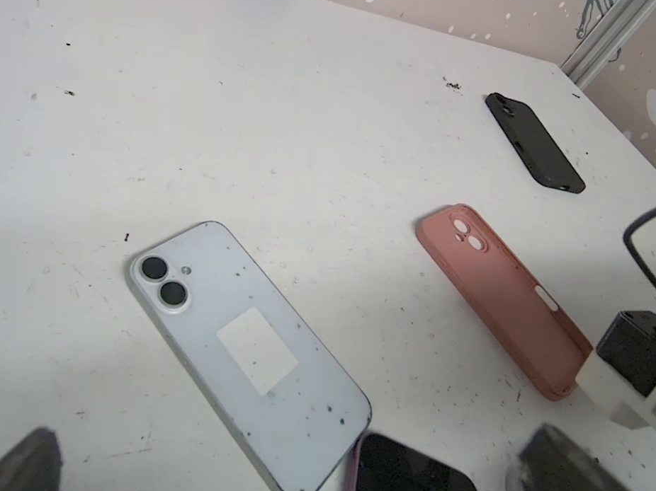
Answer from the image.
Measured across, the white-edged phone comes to 70 millimetres.
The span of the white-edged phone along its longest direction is 145 millimetres.
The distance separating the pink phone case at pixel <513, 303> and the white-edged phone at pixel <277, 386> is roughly 221 millimetres.
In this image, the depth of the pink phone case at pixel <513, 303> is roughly 376 millimetres.
